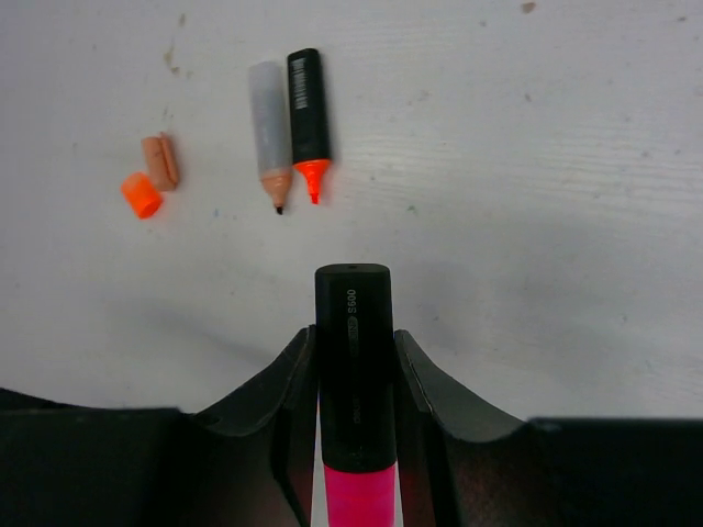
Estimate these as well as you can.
1. Is point (494, 417) further away from the camera than point (186, 215)? (yes/no)
no
2. distance camera point (353, 422)
In millimeters, please.
143 millimeters
3. Taking point (548, 137) as the closer one, how much farther is point (4, 124)? In millimeters, please.
211 millimeters
4. Given point (522, 27) and point (208, 31), return the one farther from the camera.
point (208, 31)
5. I'm wondering how far point (208, 31) is from point (186, 215). In millimeters, please.
140 millimeters
